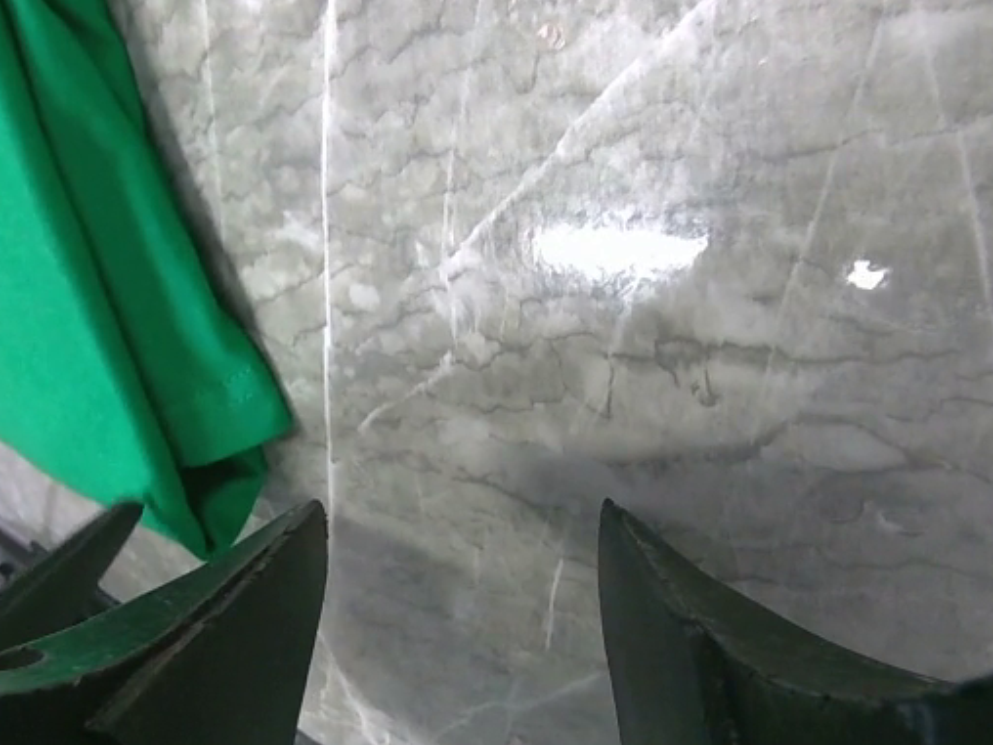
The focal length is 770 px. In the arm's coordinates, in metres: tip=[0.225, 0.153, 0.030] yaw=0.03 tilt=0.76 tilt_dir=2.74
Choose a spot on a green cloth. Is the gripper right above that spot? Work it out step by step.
Green cloth: at (8, 184)
Spot straight below the gripper: (526, 473)
Error right in the picture: about -0.142 m
Error up in the picture: about 0.042 m
Picture right, in the arm's axes = (cos(yaw), sin(yaw)) = (cos(0.03), sin(0.03)) = (1.000, 0.030)
Picture up, in the arm's axes = (-sin(yaw), cos(yaw)) = (-0.030, 1.000)
Move = error right * picture right + error up * picture up = -0.142 * (1.000, 0.030) + 0.042 * (-0.030, 1.000) = (-0.143, 0.038) m
New position = tip + move = (0.225, 0.153) + (-0.143, 0.038) = (0.082, 0.191) m
Distance to move = sqrt((-0.143)^2 + 0.038^2) = 0.148 m
Lined up (within 0.02 m)? 0.148 >= 0.02, so no
